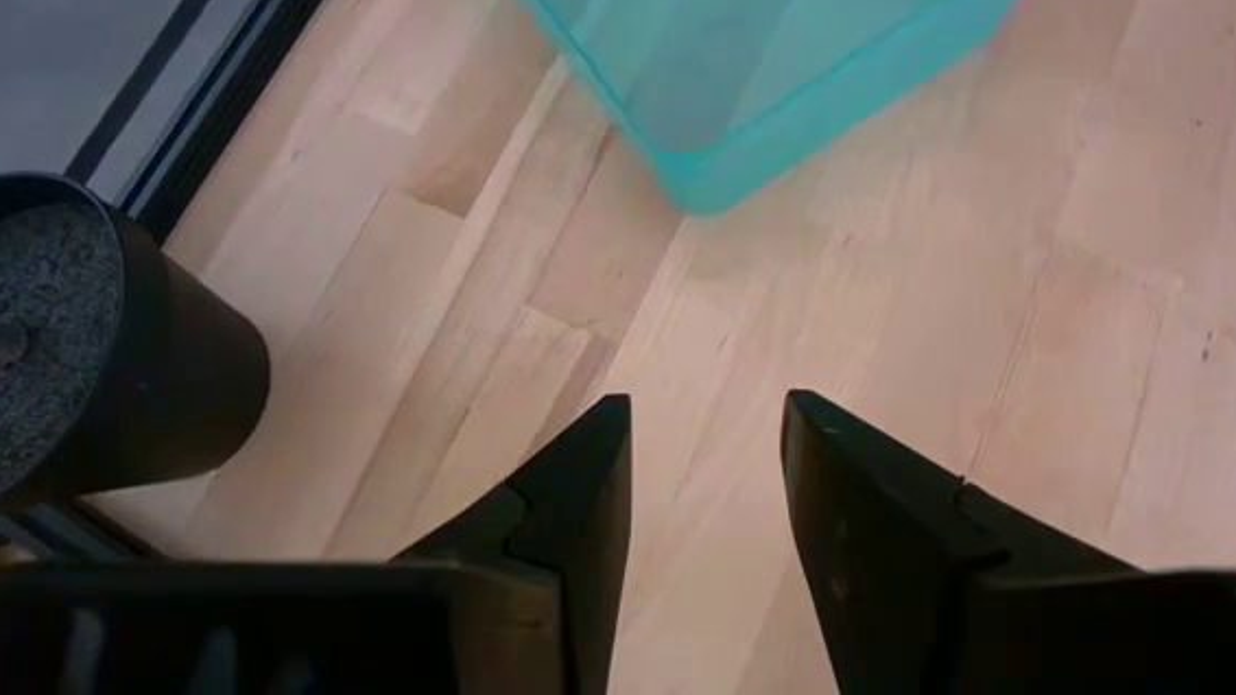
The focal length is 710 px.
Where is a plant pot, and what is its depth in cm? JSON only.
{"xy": [121, 407], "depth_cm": 23.0}
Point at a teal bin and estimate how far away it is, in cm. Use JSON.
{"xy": [745, 20], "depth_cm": 33.6}
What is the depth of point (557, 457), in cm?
8.2
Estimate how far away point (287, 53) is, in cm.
38.0
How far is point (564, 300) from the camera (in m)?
0.308
